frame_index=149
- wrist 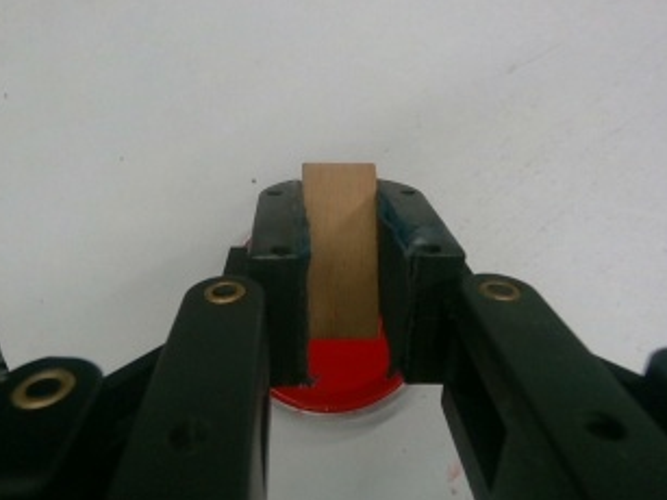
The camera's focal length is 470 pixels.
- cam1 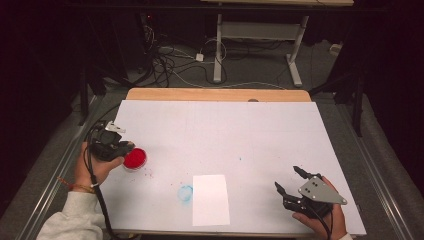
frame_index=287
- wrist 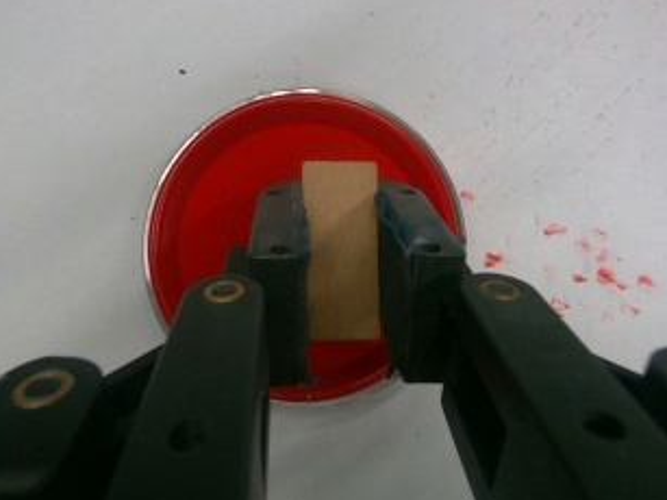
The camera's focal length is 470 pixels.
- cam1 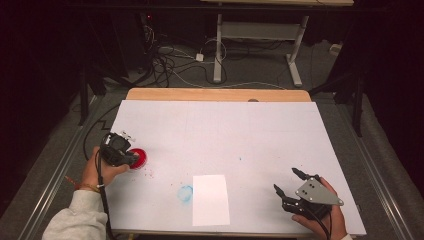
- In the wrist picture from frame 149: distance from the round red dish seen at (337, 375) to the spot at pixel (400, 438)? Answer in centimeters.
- 3.4cm
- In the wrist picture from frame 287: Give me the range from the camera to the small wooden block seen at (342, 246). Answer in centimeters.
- 10.1cm
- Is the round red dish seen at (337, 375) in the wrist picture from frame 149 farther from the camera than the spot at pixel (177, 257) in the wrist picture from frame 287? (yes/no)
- Yes
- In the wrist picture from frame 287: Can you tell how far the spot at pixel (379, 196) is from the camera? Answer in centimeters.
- 10.2cm
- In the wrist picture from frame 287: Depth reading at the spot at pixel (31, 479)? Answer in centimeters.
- 4.6cm
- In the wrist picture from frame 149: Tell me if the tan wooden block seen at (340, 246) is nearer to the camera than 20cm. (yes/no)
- Yes
